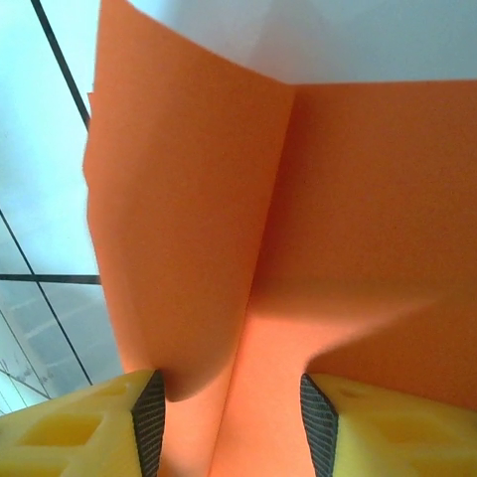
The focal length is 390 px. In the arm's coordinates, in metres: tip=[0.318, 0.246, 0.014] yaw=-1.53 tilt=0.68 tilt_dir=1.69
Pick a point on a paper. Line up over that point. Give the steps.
Paper: pixel (389, 199)
Spot straight below the gripper: (258, 365)
Error right in the image: about 0.024 m
Error up in the image: about 0.051 m
Image right, in the arm's axes = (cos(yaw), sin(yaw)) = (cos(-1.53), sin(-1.53)) = (0.041, -0.999)
Image up, in the arm's axes = (-sin(yaw), cos(yaw)) = (0.999, 0.041)
Move = error right * image right + error up * image up = 0.024 * (0.041, -0.999) + 0.051 * (0.999, 0.041) = (0.052, -0.022) m
Target = tip + move = (0.318, 0.246) + (0.052, -0.022) = (0.370, 0.224) m
Length of the move = sqrt(0.052^2 + (-0.022)^2) = 0.056 m
Lined up to begin with (within 0.02 m)? 0.056 >= 0.02, so no
